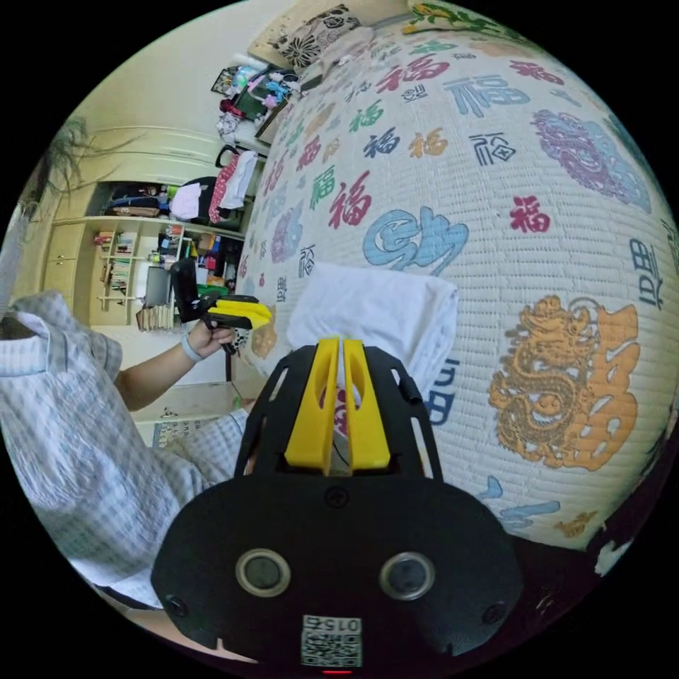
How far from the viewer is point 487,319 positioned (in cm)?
16.5

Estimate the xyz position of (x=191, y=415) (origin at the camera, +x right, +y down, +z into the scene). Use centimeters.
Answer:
(-159.9, 76.0, 168.3)

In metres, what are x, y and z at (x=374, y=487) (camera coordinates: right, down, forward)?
(0.009, 0.040, 0.046)

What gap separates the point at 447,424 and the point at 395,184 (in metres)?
0.33

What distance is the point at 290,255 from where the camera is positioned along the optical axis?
45.1 centimetres

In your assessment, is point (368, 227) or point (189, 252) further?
point (189, 252)

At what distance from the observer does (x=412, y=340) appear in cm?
21.4

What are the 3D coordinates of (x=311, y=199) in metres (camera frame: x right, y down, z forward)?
(-0.070, -0.339, 0.392)

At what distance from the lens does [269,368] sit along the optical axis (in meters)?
0.51

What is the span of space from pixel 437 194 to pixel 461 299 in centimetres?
13.9

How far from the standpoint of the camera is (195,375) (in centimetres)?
238.6

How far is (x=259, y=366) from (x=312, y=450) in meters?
0.56

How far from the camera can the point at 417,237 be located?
0.708 ft

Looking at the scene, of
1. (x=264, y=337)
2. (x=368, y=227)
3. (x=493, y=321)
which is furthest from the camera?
(x=264, y=337)

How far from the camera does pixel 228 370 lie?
8.844 feet

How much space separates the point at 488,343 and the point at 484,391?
1.90 inches

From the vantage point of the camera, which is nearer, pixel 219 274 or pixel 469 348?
pixel 469 348

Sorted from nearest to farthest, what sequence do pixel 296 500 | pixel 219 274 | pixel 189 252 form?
pixel 296 500, pixel 189 252, pixel 219 274

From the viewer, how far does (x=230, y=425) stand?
421mm

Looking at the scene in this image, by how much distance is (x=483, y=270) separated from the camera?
0.16 meters

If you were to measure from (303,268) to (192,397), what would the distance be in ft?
8.56

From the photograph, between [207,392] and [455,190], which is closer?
[455,190]
